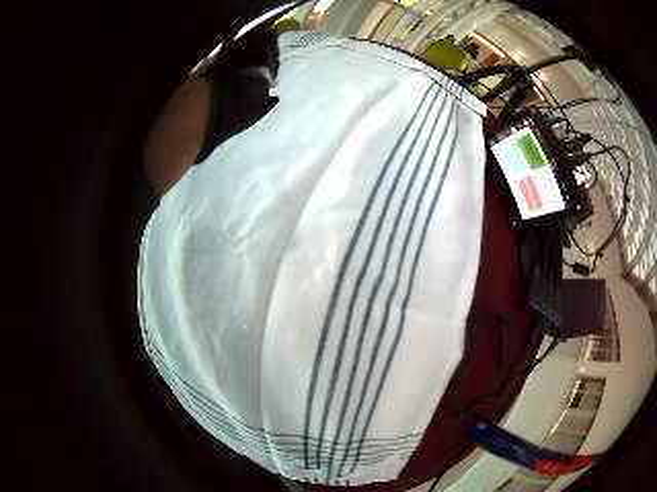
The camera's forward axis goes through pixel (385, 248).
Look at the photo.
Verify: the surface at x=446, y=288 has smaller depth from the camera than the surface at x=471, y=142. Yep
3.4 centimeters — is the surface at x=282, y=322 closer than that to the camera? Nope
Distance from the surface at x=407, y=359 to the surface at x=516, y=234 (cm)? 21.2 centimeters
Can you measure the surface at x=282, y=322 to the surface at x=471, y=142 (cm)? 25.3 centimeters
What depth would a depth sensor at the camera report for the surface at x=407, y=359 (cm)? 10.1 centimeters
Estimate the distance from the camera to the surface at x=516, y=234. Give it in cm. 18.7 centimeters
